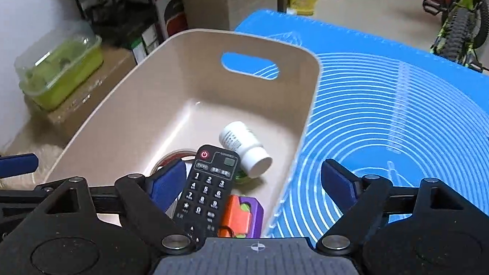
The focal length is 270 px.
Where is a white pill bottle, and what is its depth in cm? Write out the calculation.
Pixel: (236, 136)
Edges: (226, 126), (265, 171)
Apparent size = sqrt((265 - 226)^2 + (171 - 126)^2) = 60 px
Physical size: about 6.9 cm
Depth = focal length * physical size / apparent size = 270 * 6.9 / 60 = 31.1 cm
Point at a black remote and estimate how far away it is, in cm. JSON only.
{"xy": [199, 212], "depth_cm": 24.9}
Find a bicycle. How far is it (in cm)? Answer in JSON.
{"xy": [463, 32], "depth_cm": 53.1}
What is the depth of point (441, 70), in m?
0.456
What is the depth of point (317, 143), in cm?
36.3
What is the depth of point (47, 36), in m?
0.801
